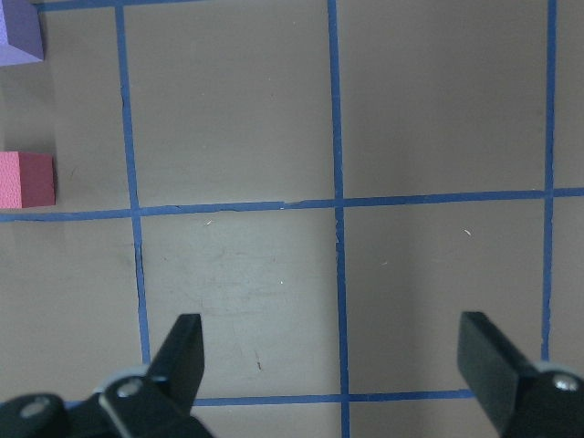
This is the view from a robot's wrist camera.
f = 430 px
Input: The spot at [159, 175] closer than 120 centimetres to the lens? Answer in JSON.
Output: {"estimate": true}
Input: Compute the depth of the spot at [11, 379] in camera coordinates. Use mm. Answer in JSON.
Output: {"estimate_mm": 532}
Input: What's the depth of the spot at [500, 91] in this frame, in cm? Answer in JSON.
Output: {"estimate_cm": 47.9}
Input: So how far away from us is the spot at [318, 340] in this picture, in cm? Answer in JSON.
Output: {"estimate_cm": 51.6}
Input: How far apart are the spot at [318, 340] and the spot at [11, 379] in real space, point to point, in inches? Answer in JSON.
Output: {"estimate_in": 15.3}
